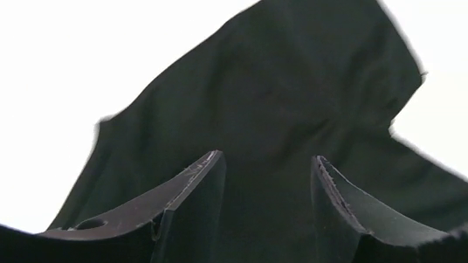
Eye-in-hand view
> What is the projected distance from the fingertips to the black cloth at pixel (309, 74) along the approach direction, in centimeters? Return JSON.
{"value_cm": 14.1}
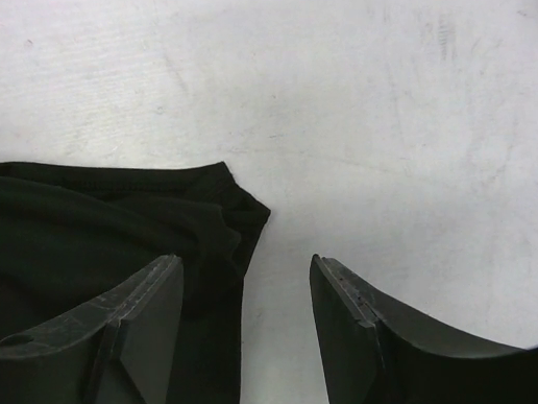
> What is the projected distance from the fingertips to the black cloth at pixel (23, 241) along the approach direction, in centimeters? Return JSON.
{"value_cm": 4.7}
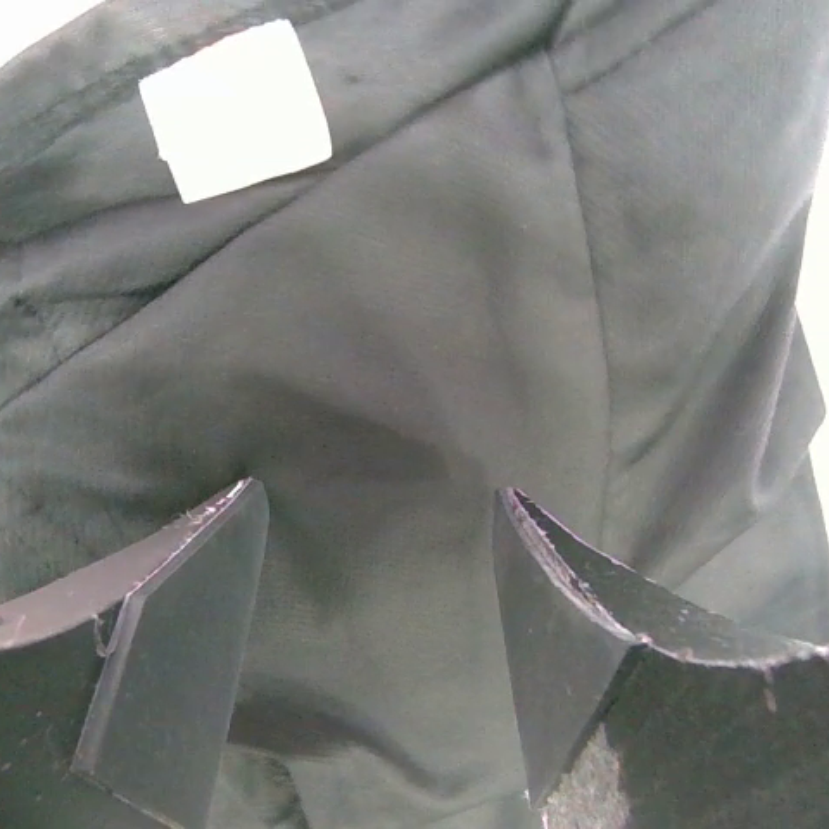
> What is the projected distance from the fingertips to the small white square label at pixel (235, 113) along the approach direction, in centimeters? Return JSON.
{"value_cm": 4.4}
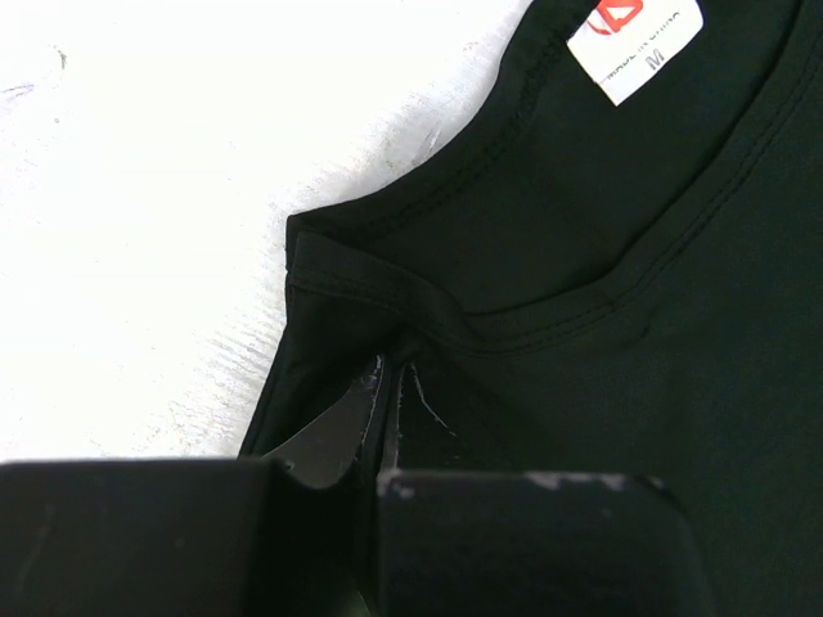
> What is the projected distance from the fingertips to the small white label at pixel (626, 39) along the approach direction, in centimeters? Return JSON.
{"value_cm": 5.6}
